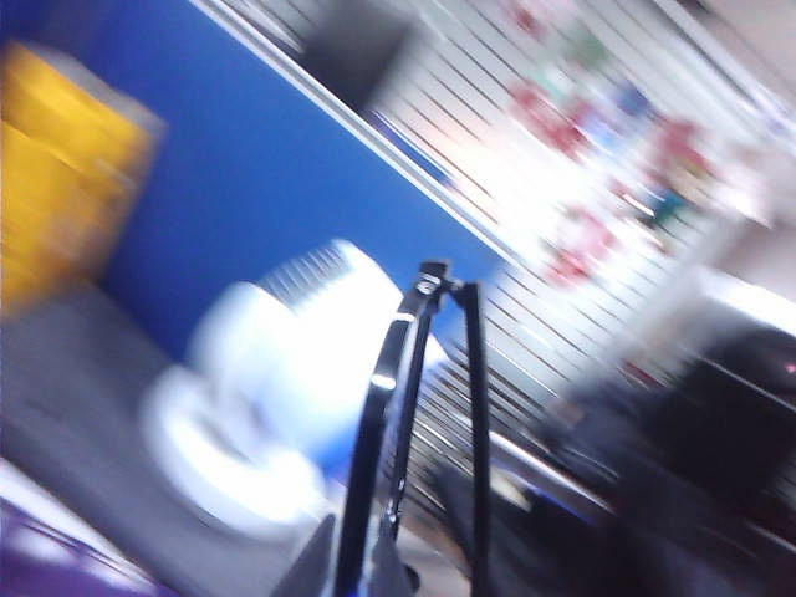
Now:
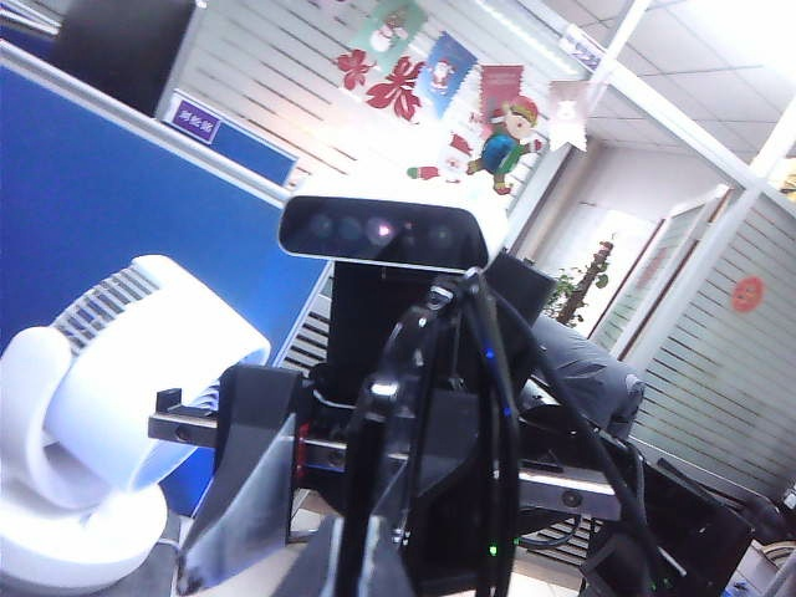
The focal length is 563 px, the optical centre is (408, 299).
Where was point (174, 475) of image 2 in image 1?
hidden
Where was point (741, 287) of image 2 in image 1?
out of view
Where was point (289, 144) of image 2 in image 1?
[445, 160]
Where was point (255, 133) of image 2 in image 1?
[417, 145]
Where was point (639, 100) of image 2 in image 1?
out of view
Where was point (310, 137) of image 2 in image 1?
[469, 158]
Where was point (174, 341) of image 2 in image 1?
[359, 323]
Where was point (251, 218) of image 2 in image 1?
[434, 226]
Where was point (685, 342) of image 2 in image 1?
out of view
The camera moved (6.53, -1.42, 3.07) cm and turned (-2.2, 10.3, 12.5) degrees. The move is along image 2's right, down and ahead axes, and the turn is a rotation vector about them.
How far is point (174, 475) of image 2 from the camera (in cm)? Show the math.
In image 1: hidden, so can't triangulate
Depth ~ 70.0 cm
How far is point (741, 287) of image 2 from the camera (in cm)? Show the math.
In image 1: out of view, so can't triangulate
Depth ~ 225.5 cm
